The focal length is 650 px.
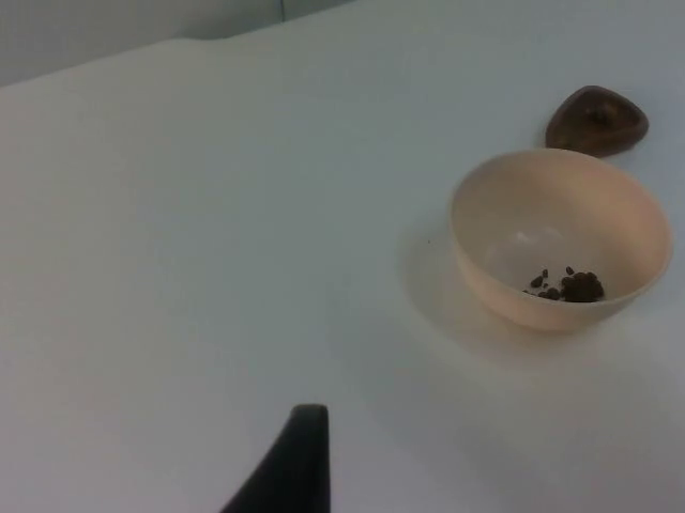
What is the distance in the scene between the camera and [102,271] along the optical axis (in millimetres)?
508

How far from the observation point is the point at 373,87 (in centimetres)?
66.0

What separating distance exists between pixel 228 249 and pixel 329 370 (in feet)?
0.453

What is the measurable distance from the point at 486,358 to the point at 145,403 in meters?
0.232

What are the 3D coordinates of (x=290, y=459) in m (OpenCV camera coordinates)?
(-0.008, 0.028, 0.095)

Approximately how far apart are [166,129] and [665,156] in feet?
1.485

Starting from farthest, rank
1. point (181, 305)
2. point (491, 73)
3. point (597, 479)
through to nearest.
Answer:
point (491, 73) → point (181, 305) → point (597, 479)

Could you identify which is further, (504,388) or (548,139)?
(548,139)

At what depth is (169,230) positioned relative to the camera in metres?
0.536

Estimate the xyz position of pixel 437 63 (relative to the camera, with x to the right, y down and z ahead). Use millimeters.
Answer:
(94, -213, 684)

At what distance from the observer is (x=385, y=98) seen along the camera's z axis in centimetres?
64.7

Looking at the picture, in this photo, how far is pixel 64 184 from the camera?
22.51 inches

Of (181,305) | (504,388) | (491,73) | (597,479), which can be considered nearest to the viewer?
(597,479)

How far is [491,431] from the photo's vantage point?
1.379 feet

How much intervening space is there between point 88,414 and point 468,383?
0.250 metres

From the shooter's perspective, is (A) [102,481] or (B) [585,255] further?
(B) [585,255]

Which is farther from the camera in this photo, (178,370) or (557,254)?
(557,254)

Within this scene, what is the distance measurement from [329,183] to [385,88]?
0.489 ft

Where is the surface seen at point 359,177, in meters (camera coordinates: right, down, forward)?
(0.011, -0.079, 0.574)

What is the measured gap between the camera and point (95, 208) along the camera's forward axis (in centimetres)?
55.2

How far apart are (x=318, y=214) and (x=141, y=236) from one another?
14.4 centimetres

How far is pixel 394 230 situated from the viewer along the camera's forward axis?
21.01 inches

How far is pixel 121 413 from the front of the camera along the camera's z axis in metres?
0.430
